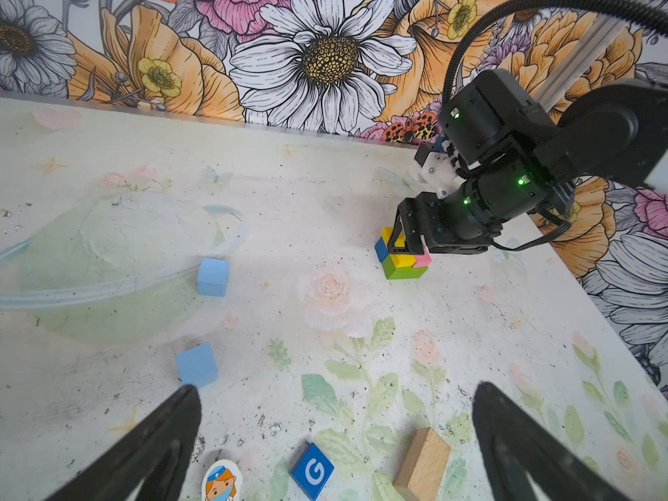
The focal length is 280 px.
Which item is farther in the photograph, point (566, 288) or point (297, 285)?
point (566, 288)

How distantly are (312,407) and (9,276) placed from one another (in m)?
0.330

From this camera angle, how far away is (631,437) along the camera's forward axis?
1.385ft

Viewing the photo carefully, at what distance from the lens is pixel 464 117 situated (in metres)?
0.268

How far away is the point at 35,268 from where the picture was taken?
0.976 feet

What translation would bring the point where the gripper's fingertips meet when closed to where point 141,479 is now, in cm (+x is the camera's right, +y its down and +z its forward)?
(-4.7, 0.4, -2.6)

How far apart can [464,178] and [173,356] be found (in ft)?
1.233

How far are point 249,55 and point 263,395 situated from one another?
485mm

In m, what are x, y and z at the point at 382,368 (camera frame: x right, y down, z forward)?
(0.061, 0.138, 0.356)

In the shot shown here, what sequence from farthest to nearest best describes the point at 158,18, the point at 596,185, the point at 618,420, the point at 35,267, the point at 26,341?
1. the point at 596,185
2. the point at 618,420
3. the point at 158,18
4. the point at 35,267
5. the point at 26,341

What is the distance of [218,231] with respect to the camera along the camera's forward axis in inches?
15.28

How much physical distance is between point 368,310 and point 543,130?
10.64 inches

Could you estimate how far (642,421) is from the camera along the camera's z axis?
17.50 inches

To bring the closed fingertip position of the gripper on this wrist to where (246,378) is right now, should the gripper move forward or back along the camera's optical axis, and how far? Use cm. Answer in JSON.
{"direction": "forward", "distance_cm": 20.8}

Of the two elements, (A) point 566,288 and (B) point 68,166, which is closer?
(B) point 68,166

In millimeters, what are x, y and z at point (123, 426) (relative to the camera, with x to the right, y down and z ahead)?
(-184, 144, 255)

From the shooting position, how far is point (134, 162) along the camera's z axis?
0.406 meters

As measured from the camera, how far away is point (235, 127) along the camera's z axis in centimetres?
51.4

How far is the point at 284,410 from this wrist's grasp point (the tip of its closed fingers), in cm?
23.6

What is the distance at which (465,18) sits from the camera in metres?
0.508

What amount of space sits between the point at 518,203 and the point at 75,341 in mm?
440

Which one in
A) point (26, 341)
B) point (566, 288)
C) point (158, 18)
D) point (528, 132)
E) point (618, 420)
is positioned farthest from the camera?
point (566, 288)

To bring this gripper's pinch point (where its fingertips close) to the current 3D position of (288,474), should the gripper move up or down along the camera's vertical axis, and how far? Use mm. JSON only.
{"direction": "down", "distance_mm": 148}

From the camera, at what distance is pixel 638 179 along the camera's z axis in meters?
0.197

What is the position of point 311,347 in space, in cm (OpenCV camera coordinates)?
(-2.7, 10.9, 34.2)

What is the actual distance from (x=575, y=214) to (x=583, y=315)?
0.822 feet

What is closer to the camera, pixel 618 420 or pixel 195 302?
pixel 195 302
